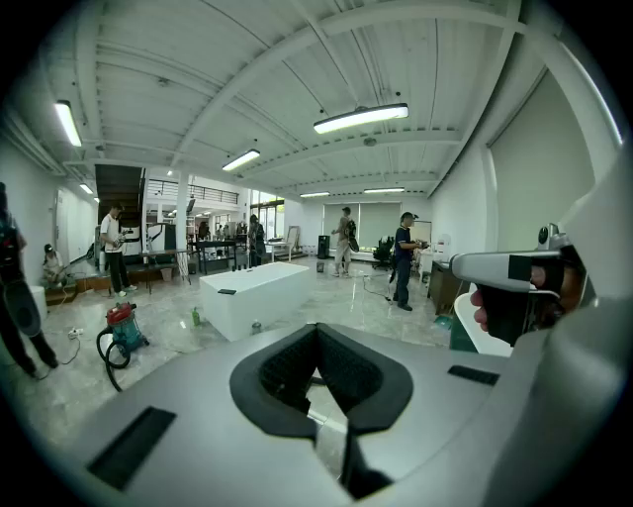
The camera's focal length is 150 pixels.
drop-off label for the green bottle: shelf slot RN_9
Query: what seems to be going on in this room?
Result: people standing around working in a big workshop-like space
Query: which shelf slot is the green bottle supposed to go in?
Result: the green bottle should go in shelf slot RN_9.
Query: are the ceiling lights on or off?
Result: the ceiling lights are on.
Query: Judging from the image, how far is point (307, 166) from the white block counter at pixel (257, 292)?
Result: Roughly 3.23m.
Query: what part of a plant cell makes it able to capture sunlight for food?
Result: the chloroplast
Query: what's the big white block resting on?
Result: the shiny tiled floor
